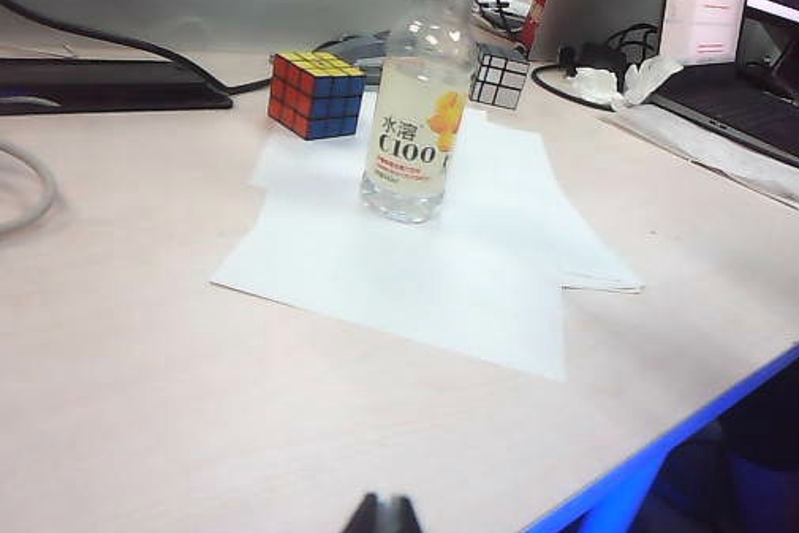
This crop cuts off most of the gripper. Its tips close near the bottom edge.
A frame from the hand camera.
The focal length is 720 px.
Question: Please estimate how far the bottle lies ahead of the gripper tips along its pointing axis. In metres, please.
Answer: 0.400

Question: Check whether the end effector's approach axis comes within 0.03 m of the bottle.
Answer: No

